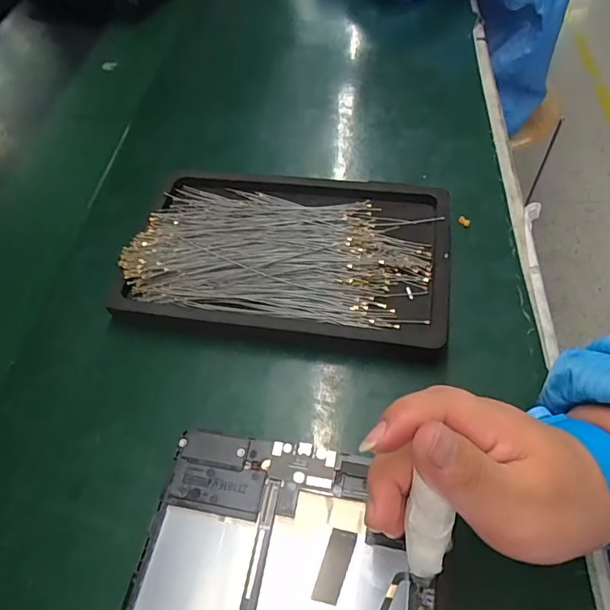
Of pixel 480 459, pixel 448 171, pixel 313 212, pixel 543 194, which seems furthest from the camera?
pixel 543 194

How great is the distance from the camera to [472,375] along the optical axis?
0.318 meters

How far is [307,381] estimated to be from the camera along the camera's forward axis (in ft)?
1.051

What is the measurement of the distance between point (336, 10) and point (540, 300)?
1.616 ft

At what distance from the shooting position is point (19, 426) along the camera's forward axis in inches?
12.51

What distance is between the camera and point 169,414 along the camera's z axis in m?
0.314

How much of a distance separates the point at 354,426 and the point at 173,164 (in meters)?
0.320

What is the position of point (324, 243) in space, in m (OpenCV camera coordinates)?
(0.015, -0.046, 0.355)

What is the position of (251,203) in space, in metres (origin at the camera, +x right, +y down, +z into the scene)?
(-0.046, -0.087, 0.406)

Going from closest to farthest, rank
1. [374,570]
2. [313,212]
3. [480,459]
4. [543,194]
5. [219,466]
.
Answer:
[480,459] → [374,570] → [219,466] → [313,212] → [543,194]

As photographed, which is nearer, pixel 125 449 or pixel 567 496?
pixel 567 496

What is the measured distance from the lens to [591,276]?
1.210 meters

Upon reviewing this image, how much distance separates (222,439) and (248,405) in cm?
4.3

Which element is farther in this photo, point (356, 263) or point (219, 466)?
point (356, 263)

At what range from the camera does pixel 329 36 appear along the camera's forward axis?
23.99 inches

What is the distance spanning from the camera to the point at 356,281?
0.343m

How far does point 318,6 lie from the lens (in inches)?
24.67

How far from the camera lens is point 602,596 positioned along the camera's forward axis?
0.243 metres

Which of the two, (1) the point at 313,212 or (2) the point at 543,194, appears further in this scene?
(2) the point at 543,194

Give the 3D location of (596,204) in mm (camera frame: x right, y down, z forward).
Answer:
(850, -292, 1383)

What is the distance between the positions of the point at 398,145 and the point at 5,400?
1.287ft

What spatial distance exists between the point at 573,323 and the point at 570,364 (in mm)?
1023

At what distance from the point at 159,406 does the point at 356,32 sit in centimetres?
52.5
